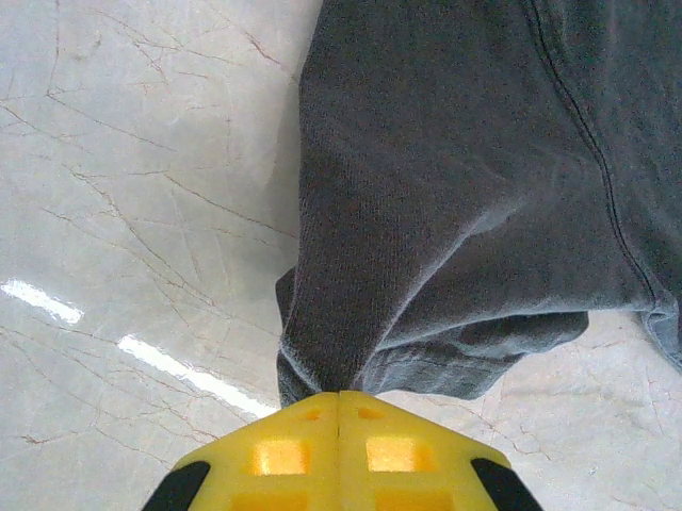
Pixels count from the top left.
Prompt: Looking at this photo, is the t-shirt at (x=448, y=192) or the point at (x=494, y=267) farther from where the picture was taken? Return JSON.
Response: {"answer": "point at (x=494, y=267)"}

